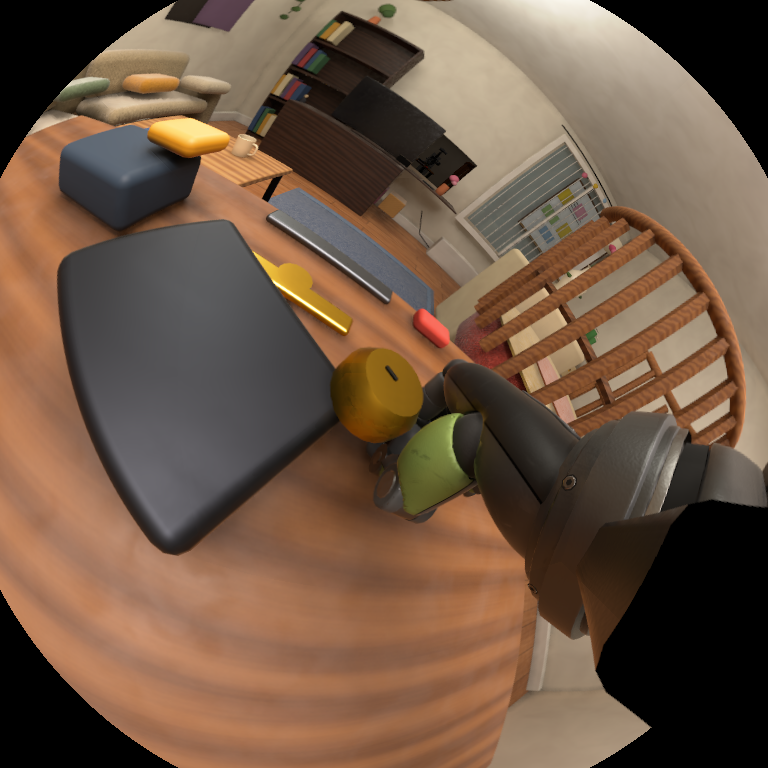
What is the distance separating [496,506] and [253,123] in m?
3.80

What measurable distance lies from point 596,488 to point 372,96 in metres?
3.30

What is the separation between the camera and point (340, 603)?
0.11m

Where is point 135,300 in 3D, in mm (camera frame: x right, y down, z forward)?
(-95, -32, 65)

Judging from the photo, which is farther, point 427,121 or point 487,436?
point 427,121

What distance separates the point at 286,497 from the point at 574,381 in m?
0.78

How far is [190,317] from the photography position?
0.264 feet

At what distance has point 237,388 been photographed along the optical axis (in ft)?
0.28

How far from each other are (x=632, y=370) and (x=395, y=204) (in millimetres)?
3101

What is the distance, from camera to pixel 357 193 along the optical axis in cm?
214.8

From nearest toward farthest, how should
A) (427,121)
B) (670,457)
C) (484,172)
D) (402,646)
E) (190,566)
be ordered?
(670,457) < (190,566) < (402,646) < (427,121) < (484,172)

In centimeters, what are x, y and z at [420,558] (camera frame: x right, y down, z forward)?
(2.6, 12.4, 15.7)

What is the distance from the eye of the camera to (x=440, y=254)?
3.04 metres

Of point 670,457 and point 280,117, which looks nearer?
point 670,457

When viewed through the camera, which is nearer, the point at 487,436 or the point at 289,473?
the point at 487,436

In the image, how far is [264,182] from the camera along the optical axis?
157.2 cm

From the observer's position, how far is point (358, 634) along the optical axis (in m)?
0.10

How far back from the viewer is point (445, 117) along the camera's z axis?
6.195 feet

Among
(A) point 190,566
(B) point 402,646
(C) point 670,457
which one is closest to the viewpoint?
(C) point 670,457

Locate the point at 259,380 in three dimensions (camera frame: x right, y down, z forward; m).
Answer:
(-0.047, -0.001, 0.092)

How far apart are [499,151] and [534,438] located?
3761mm

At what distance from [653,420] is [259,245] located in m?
0.26

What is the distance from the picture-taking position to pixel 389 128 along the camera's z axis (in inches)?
70.94
